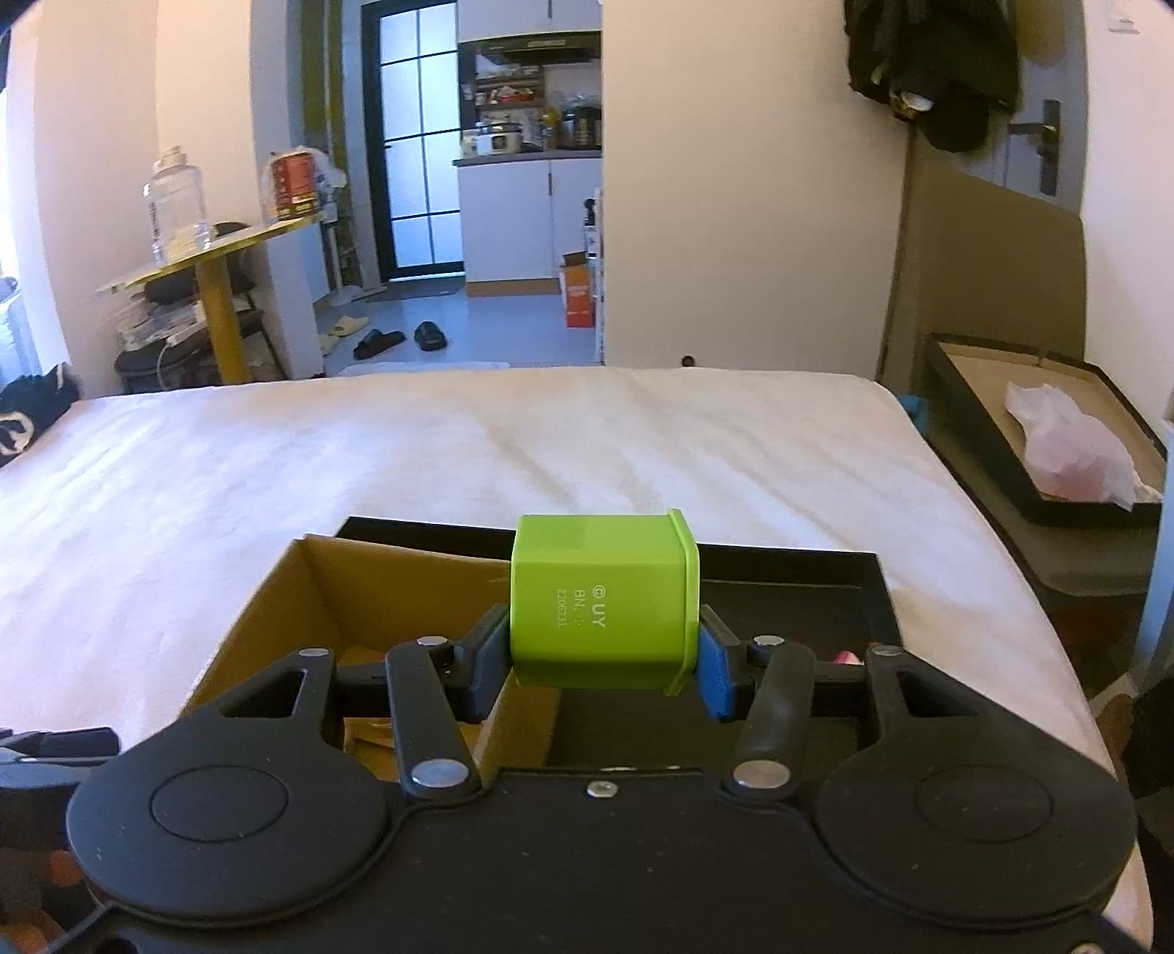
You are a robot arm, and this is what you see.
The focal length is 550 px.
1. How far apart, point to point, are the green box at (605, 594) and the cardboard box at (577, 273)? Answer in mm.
2175 mm
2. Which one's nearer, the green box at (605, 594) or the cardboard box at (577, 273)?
The green box
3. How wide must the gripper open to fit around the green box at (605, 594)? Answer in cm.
4.2 cm
